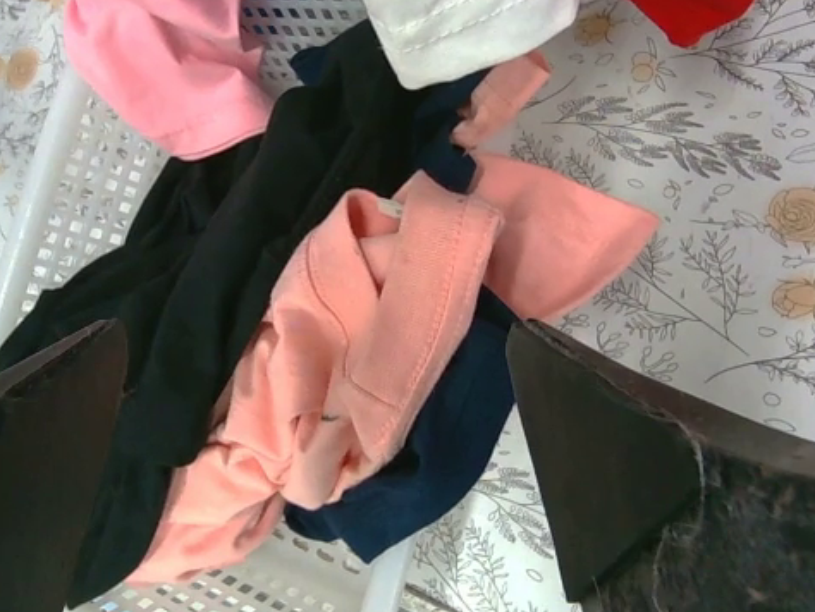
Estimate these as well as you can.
how much left or right till im lined up with the white basket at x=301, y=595
Give it in inches.
0.4 inches to the left.

